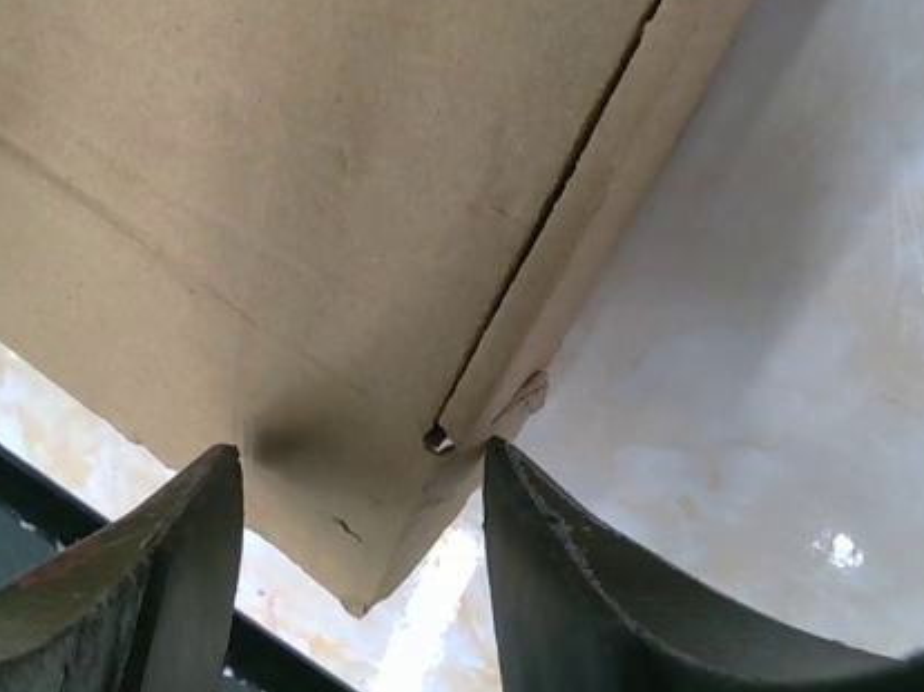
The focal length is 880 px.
How far do the arm's fingertips sit from the box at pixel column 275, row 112? Round it.
Answer:
6 centimeters
